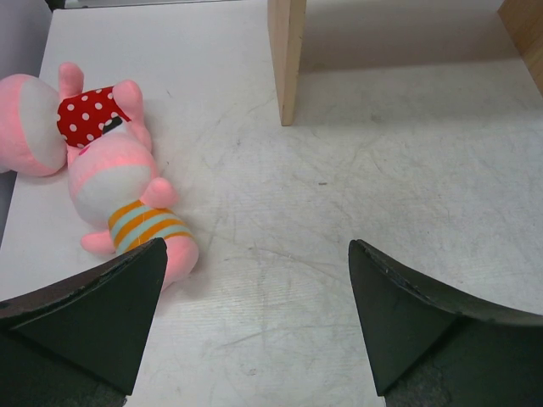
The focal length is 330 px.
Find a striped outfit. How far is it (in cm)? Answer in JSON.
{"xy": [137, 224], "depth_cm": 32.2}
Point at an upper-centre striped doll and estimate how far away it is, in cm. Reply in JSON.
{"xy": [120, 194], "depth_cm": 32.6}
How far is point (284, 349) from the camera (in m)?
0.348
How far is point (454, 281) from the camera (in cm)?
37.6
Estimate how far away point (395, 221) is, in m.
0.404
